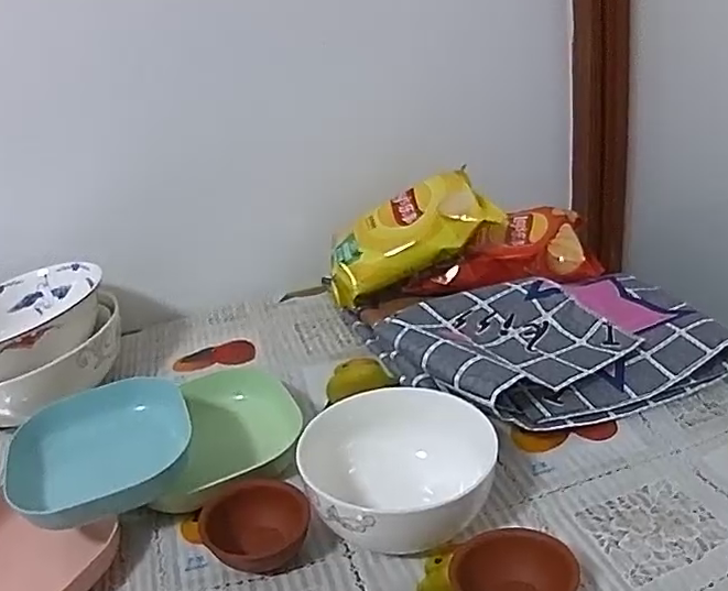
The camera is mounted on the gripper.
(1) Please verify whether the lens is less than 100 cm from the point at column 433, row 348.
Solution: Yes
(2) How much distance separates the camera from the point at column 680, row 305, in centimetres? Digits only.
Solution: 57.9
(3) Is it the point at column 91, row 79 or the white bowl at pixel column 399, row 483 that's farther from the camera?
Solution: point at column 91, row 79
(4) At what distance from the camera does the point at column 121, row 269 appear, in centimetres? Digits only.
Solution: 73.8
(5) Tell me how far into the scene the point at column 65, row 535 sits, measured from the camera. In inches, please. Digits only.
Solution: 17.1
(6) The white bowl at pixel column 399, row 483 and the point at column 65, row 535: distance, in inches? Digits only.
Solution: 9.7
